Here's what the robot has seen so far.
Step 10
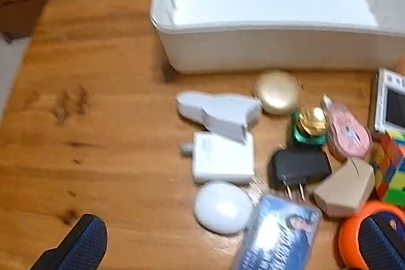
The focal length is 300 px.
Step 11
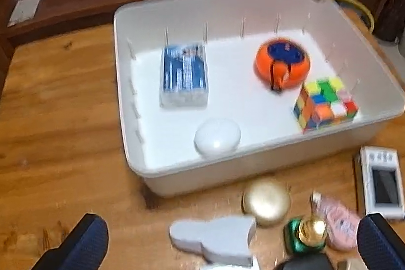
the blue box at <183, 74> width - 54 millimeters.
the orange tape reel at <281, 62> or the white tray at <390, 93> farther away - The orange tape reel.
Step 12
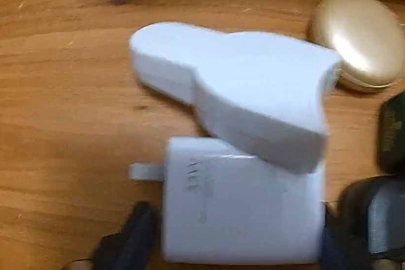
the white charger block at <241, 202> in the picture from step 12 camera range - 97 millimeters.
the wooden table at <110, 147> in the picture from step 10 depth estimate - 302 millimeters.
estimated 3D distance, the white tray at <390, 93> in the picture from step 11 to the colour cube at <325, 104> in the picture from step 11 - 88 millimeters.
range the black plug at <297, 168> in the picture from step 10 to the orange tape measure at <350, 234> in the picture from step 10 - 80 millimeters.
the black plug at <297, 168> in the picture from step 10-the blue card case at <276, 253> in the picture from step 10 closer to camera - The blue card case.
